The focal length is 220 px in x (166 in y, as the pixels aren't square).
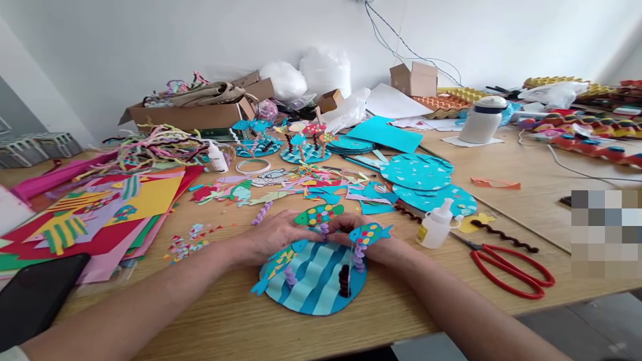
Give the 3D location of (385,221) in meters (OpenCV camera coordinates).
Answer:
(0.111, 0.091, 0.412)

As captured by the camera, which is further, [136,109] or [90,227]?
[136,109]

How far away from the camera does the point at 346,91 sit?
101.2 centimetres

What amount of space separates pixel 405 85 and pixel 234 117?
0.923m

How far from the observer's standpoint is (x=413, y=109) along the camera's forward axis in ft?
3.196

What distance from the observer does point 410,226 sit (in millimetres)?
404

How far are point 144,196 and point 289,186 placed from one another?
0.304 metres

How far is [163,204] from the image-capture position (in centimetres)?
42.7

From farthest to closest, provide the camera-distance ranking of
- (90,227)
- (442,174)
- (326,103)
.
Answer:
1. (326,103)
2. (442,174)
3. (90,227)

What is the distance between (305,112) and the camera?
1020mm

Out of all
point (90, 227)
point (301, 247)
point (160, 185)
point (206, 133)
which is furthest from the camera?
point (206, 133)

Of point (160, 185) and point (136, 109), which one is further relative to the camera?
point (136, 109)

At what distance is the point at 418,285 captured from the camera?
10.90 inches

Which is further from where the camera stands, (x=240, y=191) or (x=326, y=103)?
(x=326, y=103)

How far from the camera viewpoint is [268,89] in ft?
2.708

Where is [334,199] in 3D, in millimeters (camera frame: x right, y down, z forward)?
(25, 48, 460)

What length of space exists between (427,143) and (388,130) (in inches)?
5.36

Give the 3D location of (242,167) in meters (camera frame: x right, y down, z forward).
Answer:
(-0.209, -0.048, 0.568)

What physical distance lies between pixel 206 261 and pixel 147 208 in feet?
0.868

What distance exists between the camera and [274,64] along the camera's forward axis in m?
0.925

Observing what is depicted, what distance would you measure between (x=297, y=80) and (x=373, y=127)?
1.637 ft

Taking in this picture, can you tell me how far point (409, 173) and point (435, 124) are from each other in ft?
1.671

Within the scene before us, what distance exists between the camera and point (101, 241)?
35.5 cm
